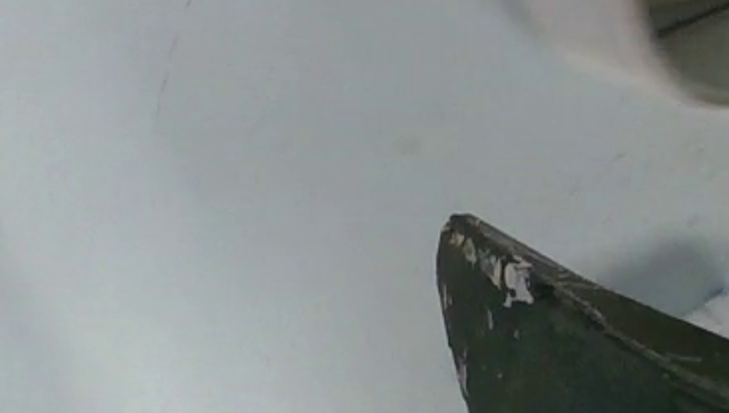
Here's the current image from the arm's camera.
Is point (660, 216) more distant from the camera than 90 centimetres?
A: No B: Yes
A
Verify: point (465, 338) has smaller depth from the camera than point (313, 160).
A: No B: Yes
B
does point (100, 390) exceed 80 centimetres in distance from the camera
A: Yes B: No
B
